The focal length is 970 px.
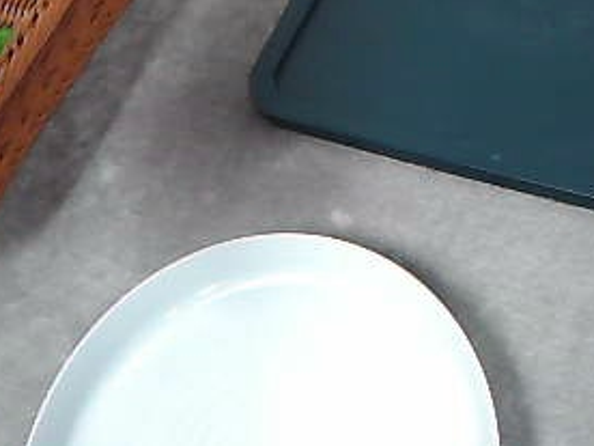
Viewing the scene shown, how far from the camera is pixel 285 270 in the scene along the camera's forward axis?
0.389 metres

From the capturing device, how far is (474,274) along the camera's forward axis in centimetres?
37.2

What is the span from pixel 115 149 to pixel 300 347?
151 mm

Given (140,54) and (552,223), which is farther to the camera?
(140,54)

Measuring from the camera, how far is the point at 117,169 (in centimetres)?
45.9

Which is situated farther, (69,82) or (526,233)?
(69,82)

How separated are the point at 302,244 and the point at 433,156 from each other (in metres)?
0.065

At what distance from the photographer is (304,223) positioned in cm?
40.9

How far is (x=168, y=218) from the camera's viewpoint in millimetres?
435

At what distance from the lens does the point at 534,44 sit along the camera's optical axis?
407mm

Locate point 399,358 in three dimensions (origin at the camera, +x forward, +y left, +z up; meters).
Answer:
(0.359, -0.038, -0.050)

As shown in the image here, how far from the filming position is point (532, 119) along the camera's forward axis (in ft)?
1.281

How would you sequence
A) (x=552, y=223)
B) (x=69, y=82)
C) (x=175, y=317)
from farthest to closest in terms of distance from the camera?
(x=69, y=82), (x=175, y=317), (x=552, y=223)

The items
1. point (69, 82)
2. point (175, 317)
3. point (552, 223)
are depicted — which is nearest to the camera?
point (552, 223)

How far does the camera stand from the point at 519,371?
1.144ft

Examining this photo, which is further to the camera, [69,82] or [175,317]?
[69,82]

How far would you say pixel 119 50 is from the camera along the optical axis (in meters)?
0.496

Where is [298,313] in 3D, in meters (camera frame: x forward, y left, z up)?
(0.384, 0.000, -0.036)

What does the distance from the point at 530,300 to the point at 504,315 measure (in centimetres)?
1.1

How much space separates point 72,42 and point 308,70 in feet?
0.394

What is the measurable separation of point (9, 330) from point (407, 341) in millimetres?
186

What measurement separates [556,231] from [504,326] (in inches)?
1.67

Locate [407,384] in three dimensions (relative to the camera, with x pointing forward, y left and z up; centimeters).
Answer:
(35.3, -4.0, -5.9)
